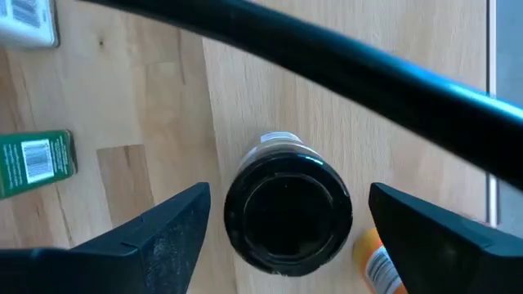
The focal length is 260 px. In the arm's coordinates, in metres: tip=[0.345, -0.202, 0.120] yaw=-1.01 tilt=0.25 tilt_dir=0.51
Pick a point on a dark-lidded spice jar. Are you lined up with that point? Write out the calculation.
Dark-lidded spice jar: at (288, 211)
Spot straight below the gripper: (292, 192)
Error right in the image ≈ -0.004 m
Error up in the image ≈ 0.000 m
Image right, in the arm's axes = (cos(yaw), sin(yaw)) = (cos(-1.01), sin(-1.01)) = (0.532, -0.847)
Image up, in the arm's axes = (-sin(yaw), cos(yaw)) = (0.847, 0.532)
Move = error right × image right + error up × image up = -0.004 × (0.532, -0.847) + 0.000 × (0.847, 0.532) = (-0.002, 0.003) m
Target = tip + move = (0.345, -0.202) + (-0.002, 0.003) = (0.343, -0.199) m
Length of the move = √((-0.002)² + 0.003²) = 0.004 m
Lined up (within 0.02 m)? 0.004 < 0.02, so yes
